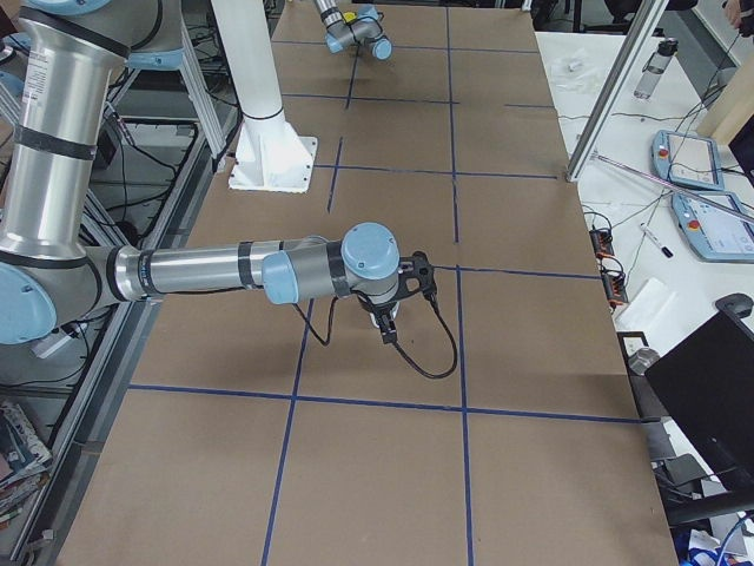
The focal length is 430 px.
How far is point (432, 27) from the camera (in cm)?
206.1
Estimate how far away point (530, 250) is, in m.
1.281
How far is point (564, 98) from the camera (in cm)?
189.4
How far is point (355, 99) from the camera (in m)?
1.707
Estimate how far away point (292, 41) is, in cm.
196.7
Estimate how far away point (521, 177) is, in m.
1.457
